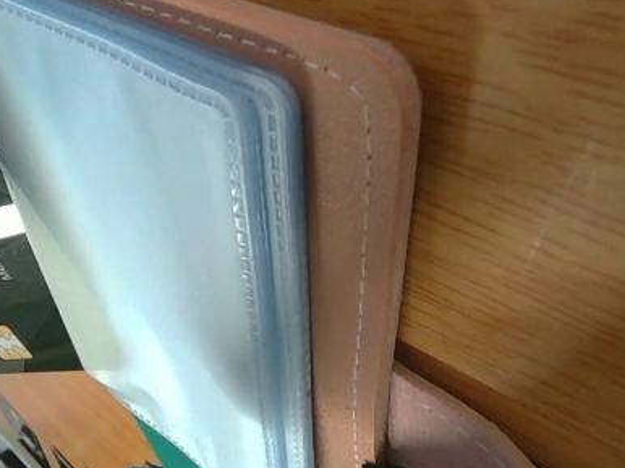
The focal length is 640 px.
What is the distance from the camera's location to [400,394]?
78mm

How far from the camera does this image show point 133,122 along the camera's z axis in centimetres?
7.2

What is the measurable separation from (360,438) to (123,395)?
71 mm

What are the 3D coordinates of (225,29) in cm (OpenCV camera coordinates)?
(-0.8, -2.0, 6.2)

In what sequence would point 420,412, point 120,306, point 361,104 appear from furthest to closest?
point 120,306
point 420,412
point 361,104

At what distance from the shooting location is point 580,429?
6.6cm

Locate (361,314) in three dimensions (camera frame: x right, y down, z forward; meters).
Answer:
(0.005, 0.009, 0.071)

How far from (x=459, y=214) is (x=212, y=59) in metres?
0.028

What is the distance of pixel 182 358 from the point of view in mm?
100

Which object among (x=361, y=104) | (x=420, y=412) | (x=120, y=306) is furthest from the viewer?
(x=120, y=306)

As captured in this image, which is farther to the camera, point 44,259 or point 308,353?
point 44,259

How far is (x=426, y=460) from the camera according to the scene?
0.263 ft

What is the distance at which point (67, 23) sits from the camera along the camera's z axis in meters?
0.072

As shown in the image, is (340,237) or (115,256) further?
(115,256)

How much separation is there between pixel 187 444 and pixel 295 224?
0.077 metres

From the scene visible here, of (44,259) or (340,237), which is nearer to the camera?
(340,237)

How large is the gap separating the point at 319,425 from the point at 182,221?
1.38 inches

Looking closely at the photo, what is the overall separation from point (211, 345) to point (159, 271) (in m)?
0.013

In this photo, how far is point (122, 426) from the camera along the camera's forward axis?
20.0 centimetres

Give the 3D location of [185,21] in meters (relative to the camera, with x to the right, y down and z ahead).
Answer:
(-0.013, -0.021, 0.065)

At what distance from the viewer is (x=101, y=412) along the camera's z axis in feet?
0.685

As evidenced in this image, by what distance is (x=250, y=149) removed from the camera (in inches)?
2.40

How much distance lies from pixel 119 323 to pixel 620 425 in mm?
82
